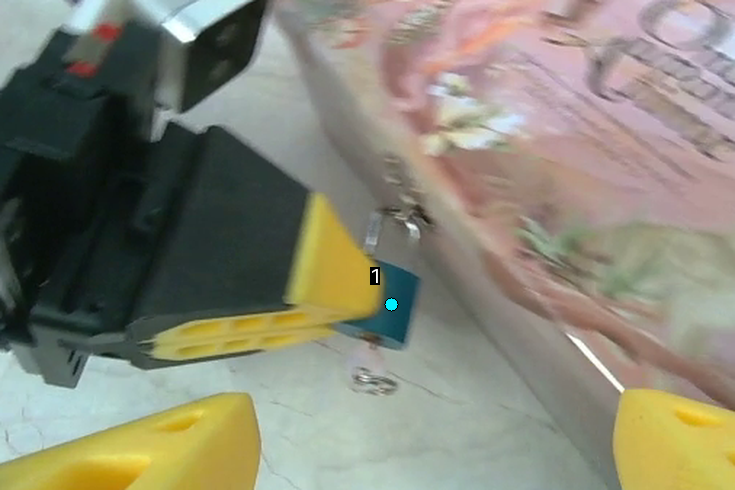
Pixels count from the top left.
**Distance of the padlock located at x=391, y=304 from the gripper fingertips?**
About 9.2 centimeters

